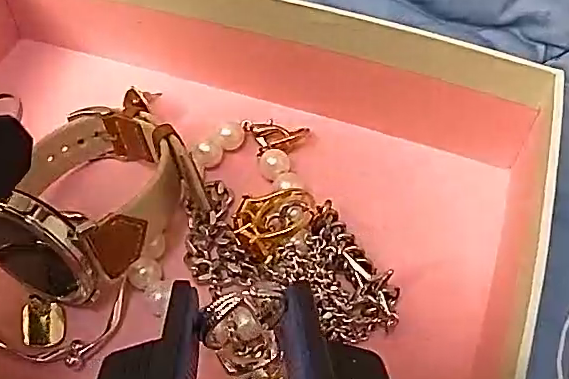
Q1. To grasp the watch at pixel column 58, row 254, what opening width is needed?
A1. 64 millimeters.

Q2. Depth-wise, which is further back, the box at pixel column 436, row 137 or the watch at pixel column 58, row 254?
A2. The box.

